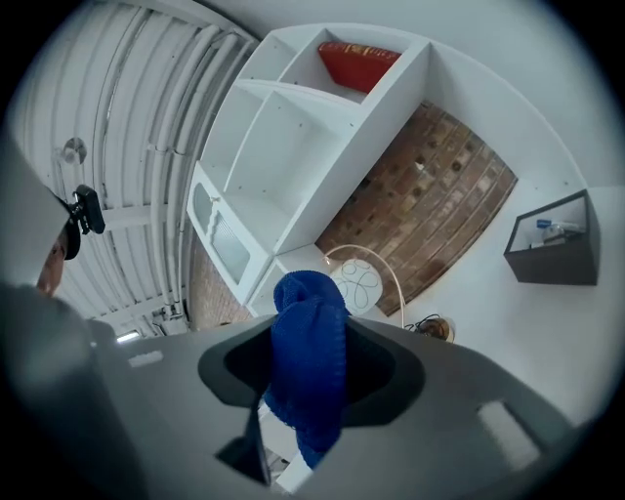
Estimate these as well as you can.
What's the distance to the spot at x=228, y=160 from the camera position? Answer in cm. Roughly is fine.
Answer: The spot at x=228, y=160 sits about 66 centimetres away.
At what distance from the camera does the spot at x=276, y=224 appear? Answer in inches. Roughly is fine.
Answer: It's 22 inches away.
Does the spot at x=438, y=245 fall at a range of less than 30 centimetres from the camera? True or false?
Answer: false
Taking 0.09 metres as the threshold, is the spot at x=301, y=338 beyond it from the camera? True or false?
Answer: false
